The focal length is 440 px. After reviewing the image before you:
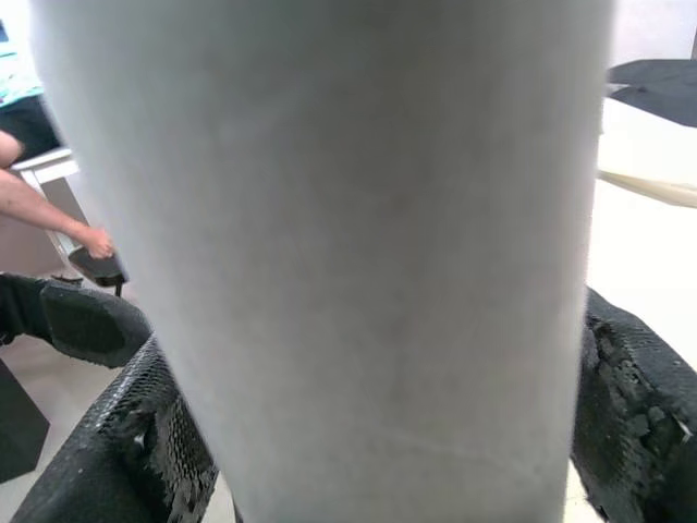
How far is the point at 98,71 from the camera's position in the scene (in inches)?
1.87

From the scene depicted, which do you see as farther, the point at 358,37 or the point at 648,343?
the point at 648,343

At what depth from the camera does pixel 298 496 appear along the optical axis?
0.060 metres

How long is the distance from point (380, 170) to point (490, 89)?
1.3 centimetres

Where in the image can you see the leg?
(327, 239)

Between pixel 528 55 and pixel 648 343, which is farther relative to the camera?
pixel 648 343

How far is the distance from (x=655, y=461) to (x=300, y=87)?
0.206 ft

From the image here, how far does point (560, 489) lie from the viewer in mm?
64

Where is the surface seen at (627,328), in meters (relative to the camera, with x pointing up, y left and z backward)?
(-0.010, -0.041, -0.066)

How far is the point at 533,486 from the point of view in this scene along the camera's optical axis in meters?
0.060

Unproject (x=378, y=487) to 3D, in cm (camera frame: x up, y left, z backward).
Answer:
(-3.0, -0.4, -5.7)

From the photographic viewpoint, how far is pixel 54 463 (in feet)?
0.188

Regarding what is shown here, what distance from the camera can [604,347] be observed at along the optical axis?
0.065m

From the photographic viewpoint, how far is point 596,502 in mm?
66

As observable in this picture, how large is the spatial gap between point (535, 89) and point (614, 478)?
5.5cm

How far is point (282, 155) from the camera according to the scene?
0.046 meters

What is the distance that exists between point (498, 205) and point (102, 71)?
4.5 centimetres
